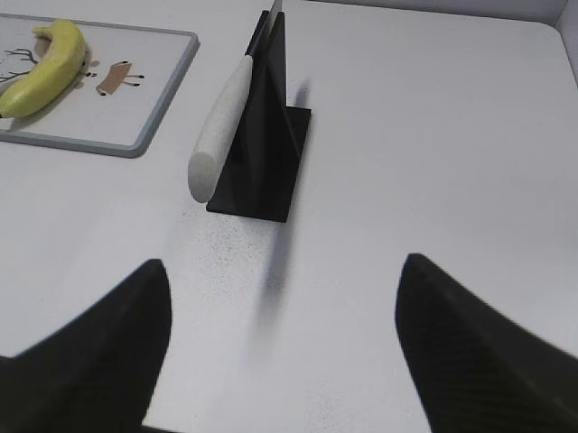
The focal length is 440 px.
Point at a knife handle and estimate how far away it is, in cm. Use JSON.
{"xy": [208, 160], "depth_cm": 27.0}
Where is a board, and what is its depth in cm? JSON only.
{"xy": [109, 113], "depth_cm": 50.0}
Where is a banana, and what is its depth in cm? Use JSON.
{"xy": [59, 67], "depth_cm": 50.1}
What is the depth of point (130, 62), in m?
0.555
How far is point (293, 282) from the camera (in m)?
0.378
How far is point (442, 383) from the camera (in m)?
0.091
